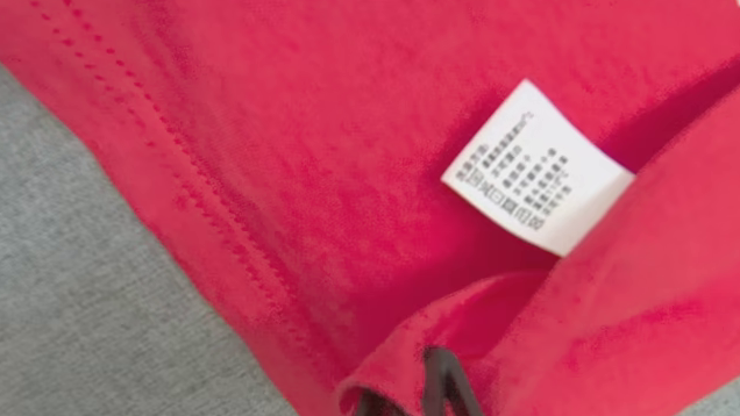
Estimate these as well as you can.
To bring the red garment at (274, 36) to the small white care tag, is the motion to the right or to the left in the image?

right

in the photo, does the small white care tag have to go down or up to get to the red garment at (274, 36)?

up

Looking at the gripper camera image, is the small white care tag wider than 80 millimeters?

No

